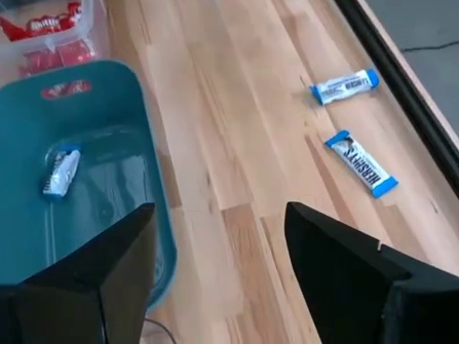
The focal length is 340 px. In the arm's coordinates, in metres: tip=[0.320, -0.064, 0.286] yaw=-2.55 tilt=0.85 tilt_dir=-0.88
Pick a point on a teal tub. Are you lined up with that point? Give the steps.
Teal tub: at (27, 230)
Going straight down, the gripper lands at: (232, 299)
Offset right in the picture ≈ -0.237 m
Offset up in the picture ≈ 0.072 m
Picture right, in the arm's axes = (cos(yaw), sin(yaw)) = (cos(-2.55), sin(-2.55)) = (-0.830, -0.558)
Picture up, in the arm's axes = (-sin(yaw), cos(yaw)) = (0.558, -0.830)
Move = offset right × picture right + offset up × picture up = -0.237 × (-0.830, -0.558) + 0.072 × (0.558, -0.830) = (0.237, 0.072) m
Target = tip + move = (0.320, -0.064) + (0.237, 0.072) = (0.557, 0.008) m
Distance to move = √(0.237² + 0.072²) = 0.248 m
Lined up (within 0.02 m)? 0.248 ≥ 0.02, so no
